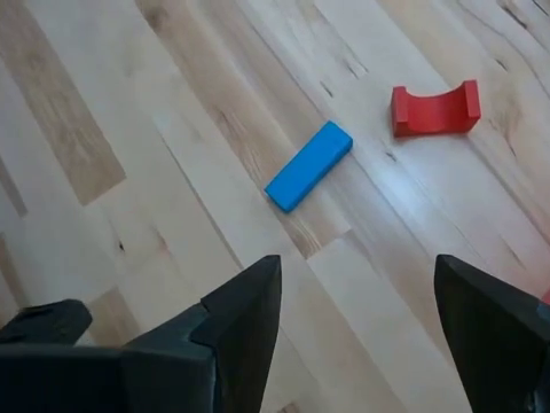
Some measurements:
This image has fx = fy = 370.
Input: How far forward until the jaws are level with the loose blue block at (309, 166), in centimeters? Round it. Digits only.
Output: 18
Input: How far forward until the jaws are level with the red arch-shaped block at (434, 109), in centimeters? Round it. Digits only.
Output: 20
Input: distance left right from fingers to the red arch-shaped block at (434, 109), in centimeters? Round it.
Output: 8 to the right
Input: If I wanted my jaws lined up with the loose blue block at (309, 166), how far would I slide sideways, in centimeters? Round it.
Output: 2 to the left
